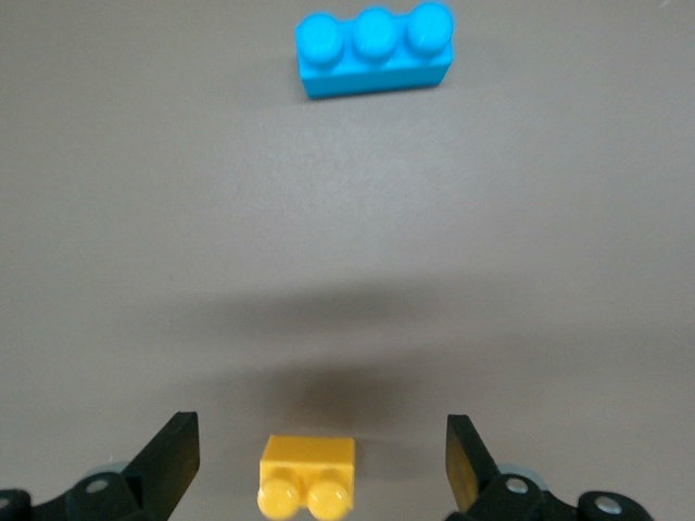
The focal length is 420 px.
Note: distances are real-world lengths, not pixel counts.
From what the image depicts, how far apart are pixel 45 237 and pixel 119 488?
0.856 ft

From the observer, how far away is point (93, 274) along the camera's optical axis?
0.976 feet

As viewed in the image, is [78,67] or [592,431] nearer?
[78,67]

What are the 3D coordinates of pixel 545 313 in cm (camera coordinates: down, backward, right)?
(3.5, -30.4, 14.1)

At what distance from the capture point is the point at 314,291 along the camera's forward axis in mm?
301

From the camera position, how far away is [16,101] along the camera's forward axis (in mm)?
287

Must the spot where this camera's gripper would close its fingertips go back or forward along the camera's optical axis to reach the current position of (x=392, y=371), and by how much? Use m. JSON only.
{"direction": "forward", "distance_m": 0.142}

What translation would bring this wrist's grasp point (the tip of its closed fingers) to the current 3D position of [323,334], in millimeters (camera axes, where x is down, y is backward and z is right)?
(-12, -139, -10)

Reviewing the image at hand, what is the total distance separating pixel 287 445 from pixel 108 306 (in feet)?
0.532

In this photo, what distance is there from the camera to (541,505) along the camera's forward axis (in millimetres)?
98

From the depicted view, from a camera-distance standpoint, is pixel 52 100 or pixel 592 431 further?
pixel 592 431

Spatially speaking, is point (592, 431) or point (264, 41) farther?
point (592, 431)

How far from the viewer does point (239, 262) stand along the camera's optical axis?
298 mm

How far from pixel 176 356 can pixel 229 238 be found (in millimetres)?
95

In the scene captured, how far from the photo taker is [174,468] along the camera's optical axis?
0.423 ft

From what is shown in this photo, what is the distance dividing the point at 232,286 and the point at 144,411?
11.4 centimetres

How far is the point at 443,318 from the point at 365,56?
7.10 inches

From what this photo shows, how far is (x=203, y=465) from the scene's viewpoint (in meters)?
0.310

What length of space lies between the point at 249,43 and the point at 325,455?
0.941 feet

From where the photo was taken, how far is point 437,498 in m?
0.314

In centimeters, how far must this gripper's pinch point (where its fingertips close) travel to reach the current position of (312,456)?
14.0

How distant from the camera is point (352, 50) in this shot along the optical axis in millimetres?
248

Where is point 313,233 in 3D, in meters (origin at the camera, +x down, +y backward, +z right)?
(-0.022, -0.298, -0.027)

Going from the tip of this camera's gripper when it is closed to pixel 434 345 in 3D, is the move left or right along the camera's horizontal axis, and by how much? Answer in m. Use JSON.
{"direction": "right", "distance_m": 0.071}

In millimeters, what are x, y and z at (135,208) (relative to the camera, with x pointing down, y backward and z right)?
(-40, -294, -152)
